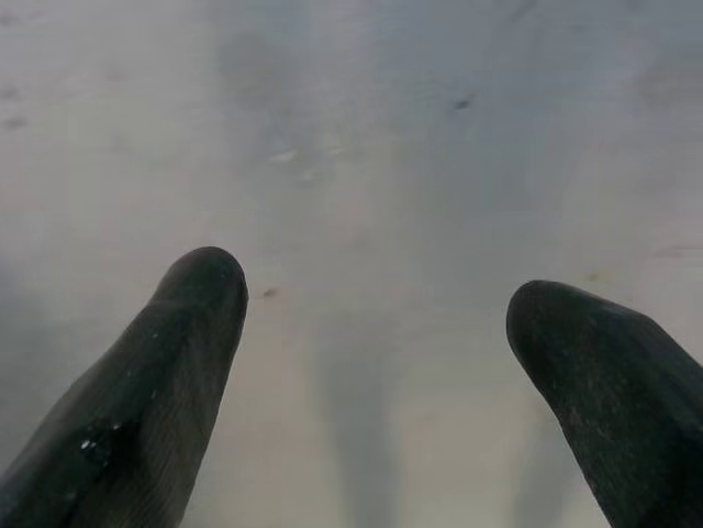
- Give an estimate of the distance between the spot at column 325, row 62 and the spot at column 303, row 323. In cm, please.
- approximately 23.8 centimeters
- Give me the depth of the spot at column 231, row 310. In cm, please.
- approximately 9.2 centimeters
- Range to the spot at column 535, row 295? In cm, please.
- approximately 9.6 centimeters
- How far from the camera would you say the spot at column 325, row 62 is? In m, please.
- approximately 0.309 meters
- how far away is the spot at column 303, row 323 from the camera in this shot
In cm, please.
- approximately 43.7 centimeters
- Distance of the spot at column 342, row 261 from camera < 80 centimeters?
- yes
